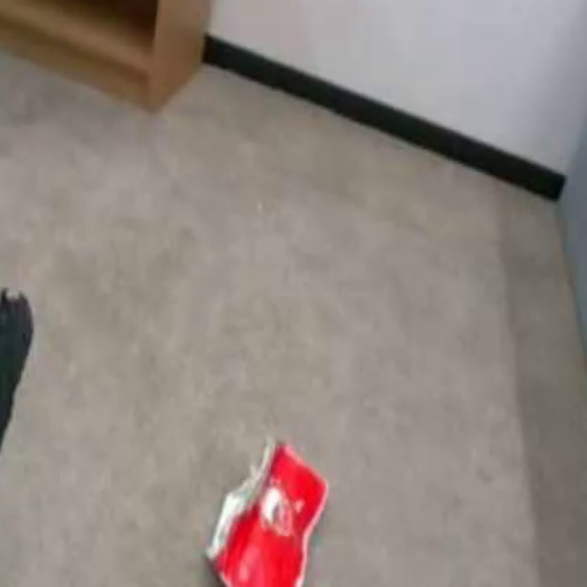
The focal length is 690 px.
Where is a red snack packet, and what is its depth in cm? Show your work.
Location: (270, 514)
Edge pixels: (216, 527), (306, 551)
Size in the image = √((306 - 216)² + (551 - 527)²) = 93 px
Actual size ≈ 8.8 cm
Depth = focal length · actual size / size in the image = 690 · 8.8 / 93 = 65.3 cm
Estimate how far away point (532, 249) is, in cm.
128.5
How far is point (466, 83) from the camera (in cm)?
145.6
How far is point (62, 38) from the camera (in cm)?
128.2
